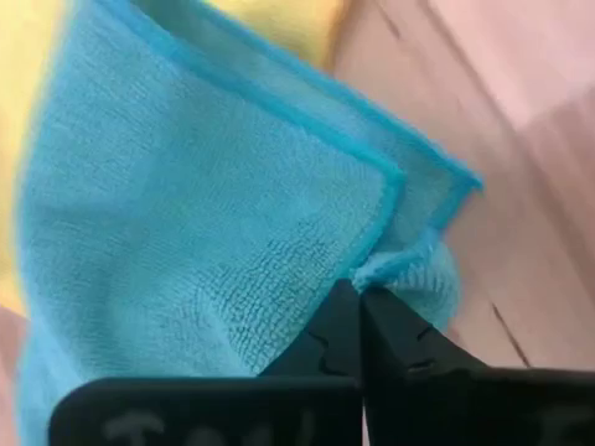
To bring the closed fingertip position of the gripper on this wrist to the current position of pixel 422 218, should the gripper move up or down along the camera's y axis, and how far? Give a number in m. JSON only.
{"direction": "up", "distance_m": 0.021}

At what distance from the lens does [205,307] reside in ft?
0.433

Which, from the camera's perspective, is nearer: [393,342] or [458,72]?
[393,342]

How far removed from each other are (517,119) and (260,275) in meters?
0.090

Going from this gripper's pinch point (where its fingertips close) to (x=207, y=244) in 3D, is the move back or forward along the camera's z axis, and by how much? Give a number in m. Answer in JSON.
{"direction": "forward", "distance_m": 0.030}

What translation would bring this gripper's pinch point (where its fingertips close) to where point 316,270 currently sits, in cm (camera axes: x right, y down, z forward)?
(-0.8, -0.5, 1.5)

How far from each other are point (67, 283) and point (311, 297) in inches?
3.38

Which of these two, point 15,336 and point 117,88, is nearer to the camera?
point 117,88

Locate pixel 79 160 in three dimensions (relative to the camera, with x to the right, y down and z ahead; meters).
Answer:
(-0.073, -0.021, 0.137)

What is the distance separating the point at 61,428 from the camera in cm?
3.7

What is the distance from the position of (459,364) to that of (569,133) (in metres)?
0.084

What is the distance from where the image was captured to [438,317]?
0.122 metres

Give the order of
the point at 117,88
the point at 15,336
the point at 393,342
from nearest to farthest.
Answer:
the point at 393,342
the point at 117,88
the point at 15,336

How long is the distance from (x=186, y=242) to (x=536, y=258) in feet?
0.364

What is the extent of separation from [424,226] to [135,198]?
0.319 feet

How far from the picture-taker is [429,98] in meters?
0.126

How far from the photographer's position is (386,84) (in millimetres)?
132

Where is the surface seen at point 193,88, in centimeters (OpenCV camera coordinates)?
(-3.4, -4.4, 13.4)

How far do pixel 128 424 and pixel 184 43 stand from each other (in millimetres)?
122

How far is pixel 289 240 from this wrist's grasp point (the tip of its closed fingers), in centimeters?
2.9

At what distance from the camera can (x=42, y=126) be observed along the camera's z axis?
136mm

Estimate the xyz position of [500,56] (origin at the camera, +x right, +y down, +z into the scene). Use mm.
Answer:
(59, -49, 116)

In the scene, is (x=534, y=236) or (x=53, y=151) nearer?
(x=534, y=236)

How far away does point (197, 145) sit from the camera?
0.450 feet

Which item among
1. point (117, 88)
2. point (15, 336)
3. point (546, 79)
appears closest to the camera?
point (546, 79)

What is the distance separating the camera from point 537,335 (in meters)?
0.116

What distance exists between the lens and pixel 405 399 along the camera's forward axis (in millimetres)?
60
